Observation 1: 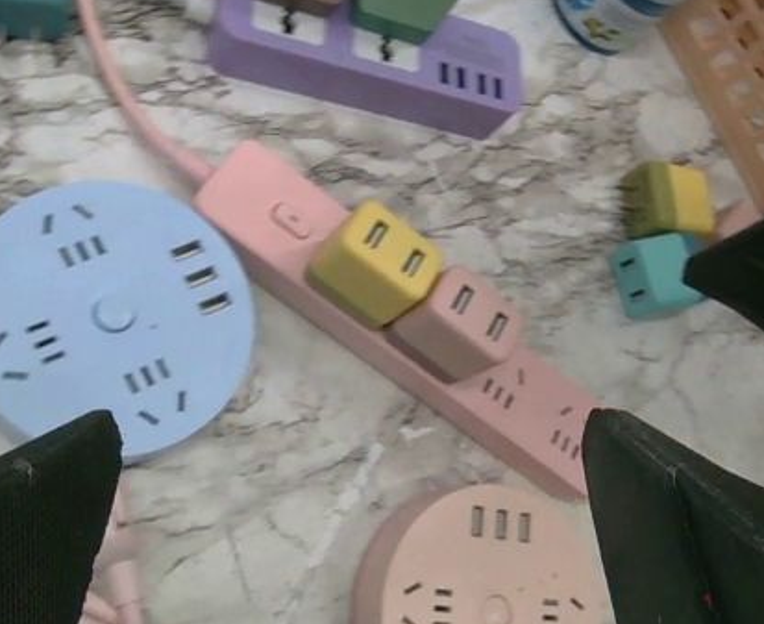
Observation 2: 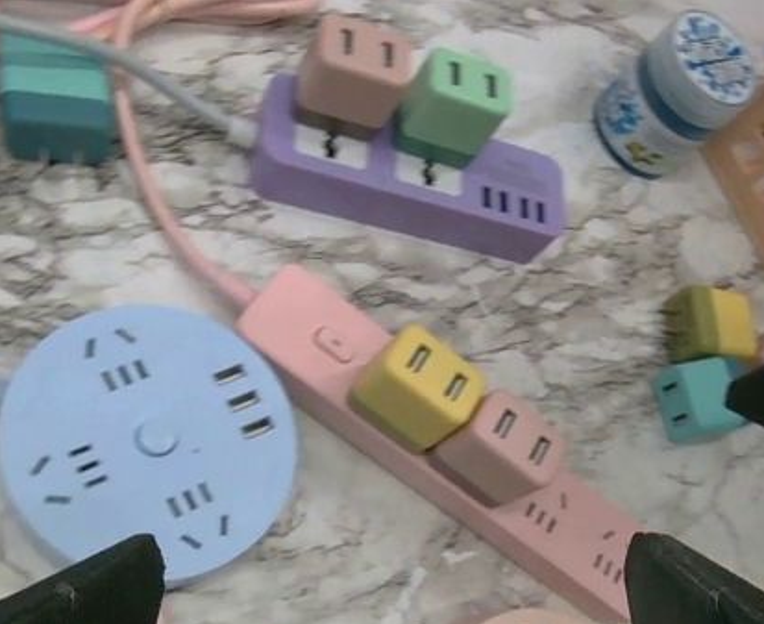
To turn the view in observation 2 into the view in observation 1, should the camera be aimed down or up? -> down
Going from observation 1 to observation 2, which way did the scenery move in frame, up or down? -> down
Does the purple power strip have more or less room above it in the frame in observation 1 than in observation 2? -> less
